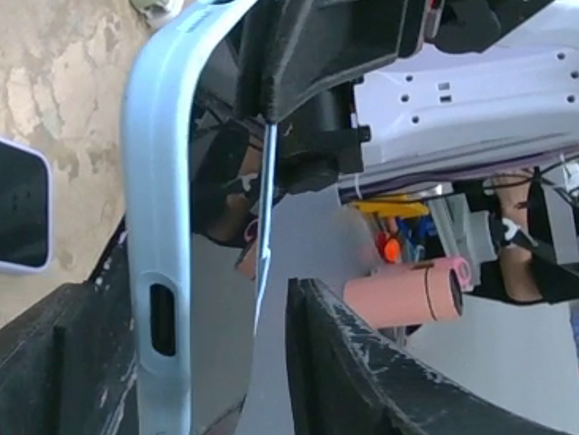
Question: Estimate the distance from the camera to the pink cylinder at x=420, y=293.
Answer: 821 mm, roughly.

